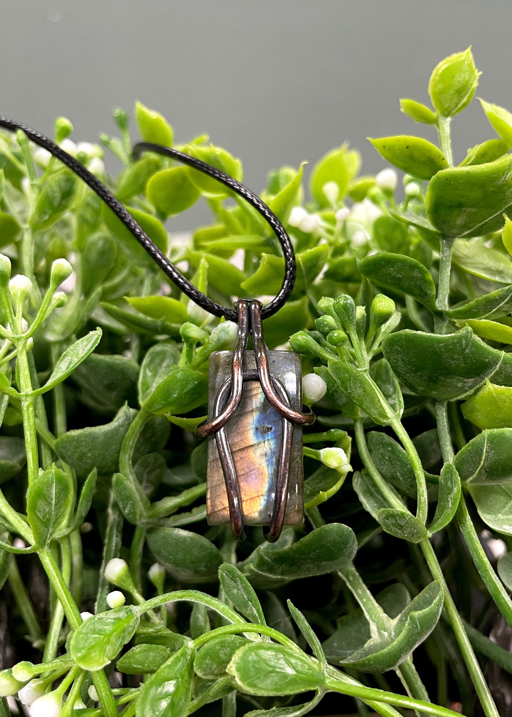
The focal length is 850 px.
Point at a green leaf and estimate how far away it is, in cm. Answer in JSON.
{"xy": [439, 362], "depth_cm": 14.8}
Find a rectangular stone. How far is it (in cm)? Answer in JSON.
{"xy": [255, 443], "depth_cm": 15.1}
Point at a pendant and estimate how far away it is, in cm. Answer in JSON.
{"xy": [254, 434], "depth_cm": 15.2}
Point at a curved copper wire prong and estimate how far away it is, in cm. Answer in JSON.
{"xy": [229, 468], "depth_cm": 14.6}
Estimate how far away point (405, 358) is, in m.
0.150
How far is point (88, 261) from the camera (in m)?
0.190
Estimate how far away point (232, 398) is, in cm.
15.0
